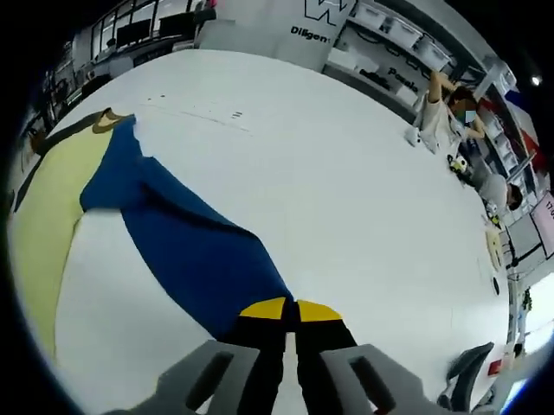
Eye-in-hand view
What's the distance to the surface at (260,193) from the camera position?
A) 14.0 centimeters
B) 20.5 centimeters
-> B)
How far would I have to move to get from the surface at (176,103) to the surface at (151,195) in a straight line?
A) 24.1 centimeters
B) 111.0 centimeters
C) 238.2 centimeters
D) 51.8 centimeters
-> A)
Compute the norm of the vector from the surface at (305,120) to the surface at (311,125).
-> 1.8 centimeters
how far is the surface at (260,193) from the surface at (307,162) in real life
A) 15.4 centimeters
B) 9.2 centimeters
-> B)
